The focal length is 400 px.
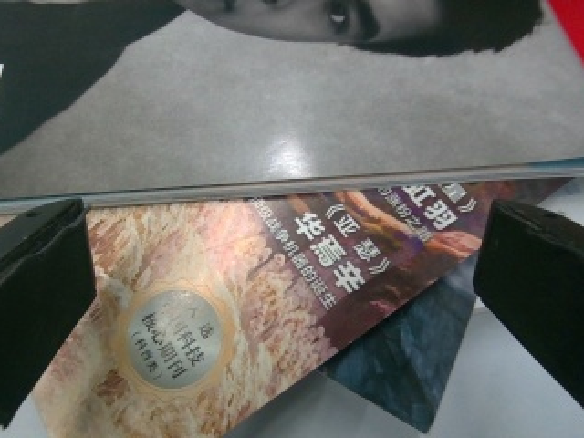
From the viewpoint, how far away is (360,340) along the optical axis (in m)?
0.11

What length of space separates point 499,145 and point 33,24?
0.17m

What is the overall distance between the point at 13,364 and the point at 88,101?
0.301ft

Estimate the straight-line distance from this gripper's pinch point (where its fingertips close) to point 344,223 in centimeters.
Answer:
1.4

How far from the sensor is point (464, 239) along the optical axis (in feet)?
0.38

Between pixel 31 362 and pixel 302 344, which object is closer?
pixel 31 362

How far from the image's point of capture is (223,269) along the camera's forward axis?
10.6cm

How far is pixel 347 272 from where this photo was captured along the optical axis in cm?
10.9

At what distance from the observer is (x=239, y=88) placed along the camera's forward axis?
13.1cm

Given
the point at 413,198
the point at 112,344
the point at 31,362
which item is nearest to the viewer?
the point at 31,362

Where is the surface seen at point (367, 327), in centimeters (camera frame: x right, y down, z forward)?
(1.9, 2.8, 10.4)

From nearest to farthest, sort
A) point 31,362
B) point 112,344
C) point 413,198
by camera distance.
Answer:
point 31,362 → point 112,344 → point 413,198

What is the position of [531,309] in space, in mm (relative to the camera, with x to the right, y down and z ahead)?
(46, 17, 80)

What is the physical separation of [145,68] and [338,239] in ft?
0.29

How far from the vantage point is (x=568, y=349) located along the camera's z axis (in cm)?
7.3

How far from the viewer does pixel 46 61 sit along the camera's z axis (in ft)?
0.42

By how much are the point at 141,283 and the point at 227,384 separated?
0.03 metres

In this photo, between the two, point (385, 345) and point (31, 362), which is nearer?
point (31, 362)

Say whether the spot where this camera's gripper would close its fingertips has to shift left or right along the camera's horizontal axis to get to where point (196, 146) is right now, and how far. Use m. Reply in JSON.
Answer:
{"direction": "left", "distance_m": 0.030}

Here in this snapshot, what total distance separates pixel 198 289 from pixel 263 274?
0.02 meters

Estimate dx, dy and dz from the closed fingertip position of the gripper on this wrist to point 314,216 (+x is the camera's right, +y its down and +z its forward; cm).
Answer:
(0.6, -0.3, 0.2)

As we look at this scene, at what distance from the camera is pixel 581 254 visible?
0.233 ft

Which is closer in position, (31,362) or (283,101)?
(31,362)

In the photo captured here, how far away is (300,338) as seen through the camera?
10.2cm

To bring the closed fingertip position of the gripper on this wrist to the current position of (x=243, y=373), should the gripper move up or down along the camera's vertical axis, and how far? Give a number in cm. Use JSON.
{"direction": "down", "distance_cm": 3.6}

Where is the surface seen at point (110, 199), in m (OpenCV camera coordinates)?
(-0.053, -0.006, 0.111)
